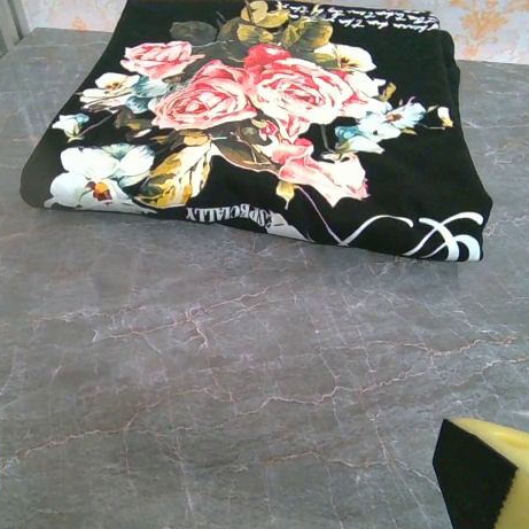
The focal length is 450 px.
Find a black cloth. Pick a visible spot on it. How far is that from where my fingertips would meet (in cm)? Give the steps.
Where the fingertips would meet: pixel (212, 443), depth ~ 9.4 cm
Black cloth: pixel (293, 119), depth ~ 25.5 cm
Ahead = object depth - fingertip depth = 25.5 - 9.4 = 16.1 cm
Right of the fingertips ~ 4.8 cm
Down from the fingertips ~ -12.3 cm
Distance = sqrt(ahead**2 + right**2 + down**2) = sqrt(16.1**2 + 4.8**2 + (-12.3)**2) = 20.8 cm
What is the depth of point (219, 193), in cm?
22.1
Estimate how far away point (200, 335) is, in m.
0.199
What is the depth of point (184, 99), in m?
0.264
